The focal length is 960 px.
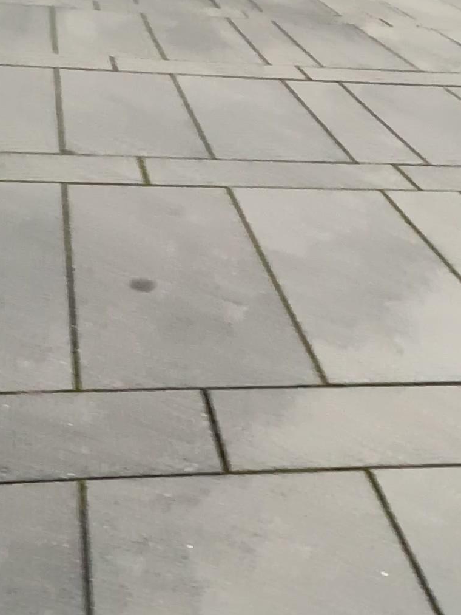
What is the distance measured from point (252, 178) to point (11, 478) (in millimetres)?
2405

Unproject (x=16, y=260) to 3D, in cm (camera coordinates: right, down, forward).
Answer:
(-78, -17, 349)

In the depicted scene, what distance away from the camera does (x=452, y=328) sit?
3320 mm

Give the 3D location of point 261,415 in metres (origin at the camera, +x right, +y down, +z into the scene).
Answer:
(0.09, 0.30, 2.76)

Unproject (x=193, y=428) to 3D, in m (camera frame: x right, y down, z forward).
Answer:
(-0.10, 0.33, 2.67)

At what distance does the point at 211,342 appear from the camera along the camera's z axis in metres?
3.10

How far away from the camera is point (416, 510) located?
2440 mm

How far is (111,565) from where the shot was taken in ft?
7.10

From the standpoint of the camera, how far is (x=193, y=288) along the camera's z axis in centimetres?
343

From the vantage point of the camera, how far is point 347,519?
93.7 inches

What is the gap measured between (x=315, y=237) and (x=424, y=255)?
443 mm

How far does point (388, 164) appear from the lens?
15.8ft

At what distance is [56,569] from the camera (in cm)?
214

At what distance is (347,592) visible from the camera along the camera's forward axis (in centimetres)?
216
